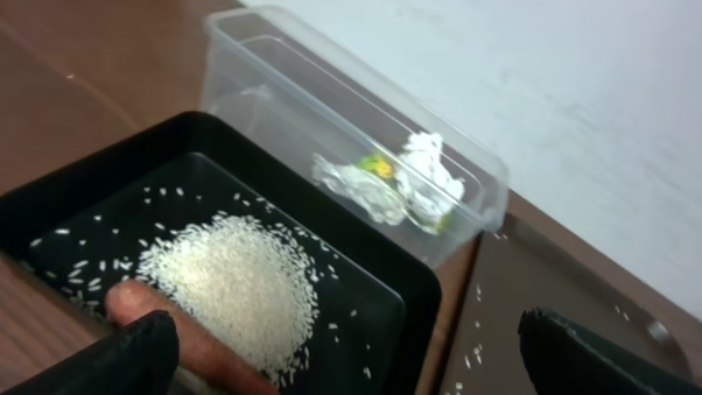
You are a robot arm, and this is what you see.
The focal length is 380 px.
1. What's the distance to the spot at pixel (x=276, y=270) from the camera position? I need it in cm.
30.5
2. Give me the range from the camera to the spot at pixel (x=408, y=318). I need it in cm.
33.2
3. Along the viewing direction, how far away is the spot at pixel (x=437, y=190)? I need it in cm.
31.5
4. Which is at less depth: the spot at pixel (x=489, y=301) or the spot at pixel (x=134, y=2)?
spot at pixel (x=489, y=301)
5. What's the camera depth reading for the spot at pixel (x=619, y=281)? I need it in cm.
56.0
6. Find the distance between the spot at pixel (x=406, y=71) and the camera. I need it in cm.
58.2
7. How long would a straight line from the spot at pixel (x=437, y=190) to the spot at pixel (x=619, y=281) be? I need it in cm.
42.7
